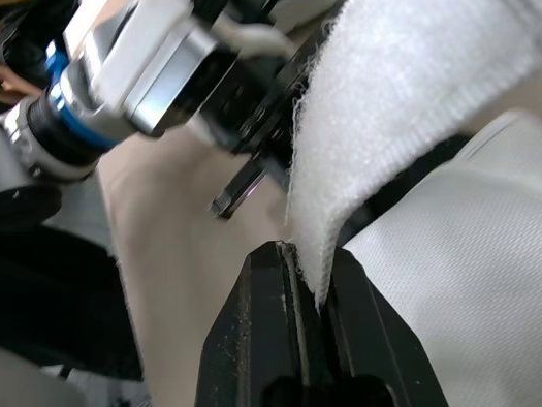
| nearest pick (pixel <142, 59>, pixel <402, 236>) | pixel <142, 59> |
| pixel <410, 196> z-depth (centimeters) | 19 |
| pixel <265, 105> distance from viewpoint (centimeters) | 18 |
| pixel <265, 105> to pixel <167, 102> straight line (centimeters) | 5 |
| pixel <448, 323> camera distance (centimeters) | 16 |
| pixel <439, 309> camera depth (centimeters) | 16 |
